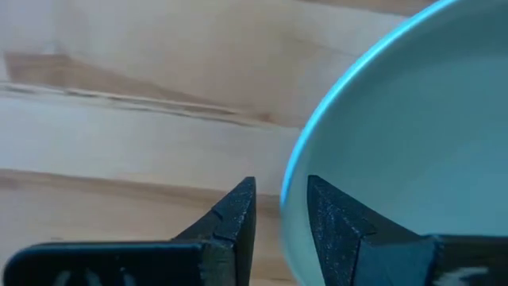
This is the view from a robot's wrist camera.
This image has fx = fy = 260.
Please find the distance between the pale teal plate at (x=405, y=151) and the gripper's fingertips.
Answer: 5.9 centimeters
